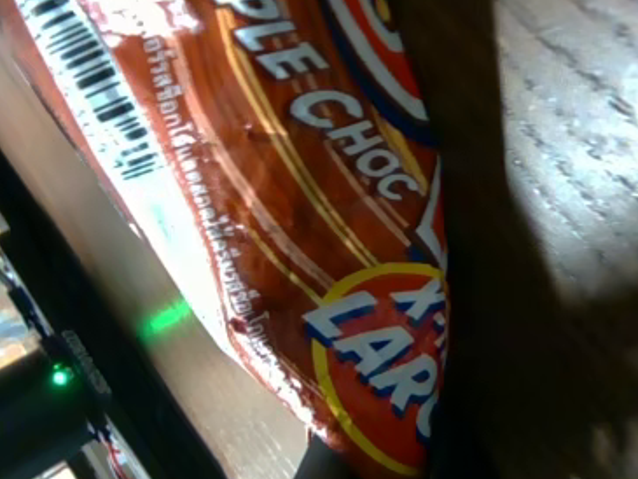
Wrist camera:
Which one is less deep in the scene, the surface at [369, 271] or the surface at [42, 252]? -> The surface at [369, 271] is closer.
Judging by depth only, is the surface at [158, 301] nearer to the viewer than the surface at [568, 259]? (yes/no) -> No.
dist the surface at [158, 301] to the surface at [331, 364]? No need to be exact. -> Best guess: 0.19 meters.
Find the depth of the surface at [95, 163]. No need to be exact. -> About 0.07 meters.
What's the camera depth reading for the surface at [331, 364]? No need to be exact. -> 0.07 meters or so.
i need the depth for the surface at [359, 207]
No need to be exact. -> Close to 0.06 meters.
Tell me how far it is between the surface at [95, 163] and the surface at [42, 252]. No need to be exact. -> Straight line: 0.32 meters.
